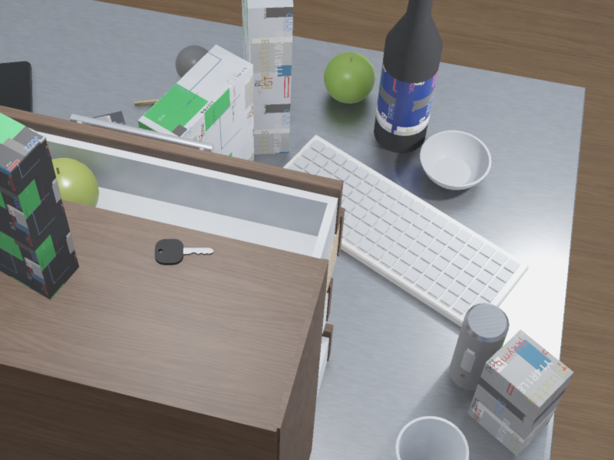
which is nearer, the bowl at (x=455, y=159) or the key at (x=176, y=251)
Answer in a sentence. The key is closest.
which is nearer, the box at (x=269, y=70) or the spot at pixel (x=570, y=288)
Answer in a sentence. The box at (x=269, y=70) is closest.
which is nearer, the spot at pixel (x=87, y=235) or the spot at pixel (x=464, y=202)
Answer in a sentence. The spot at pixel (x=87, y=235) is closest.
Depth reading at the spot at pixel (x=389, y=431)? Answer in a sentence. I'd estimate 1.36 m.
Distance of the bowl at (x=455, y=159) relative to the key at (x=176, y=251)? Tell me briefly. 0.70 m
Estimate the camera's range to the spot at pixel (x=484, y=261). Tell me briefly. 1.48 m or so.
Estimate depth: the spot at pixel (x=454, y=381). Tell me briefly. Roughly 1.39 m.
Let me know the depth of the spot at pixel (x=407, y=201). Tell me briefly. Approximately 1.53 m.
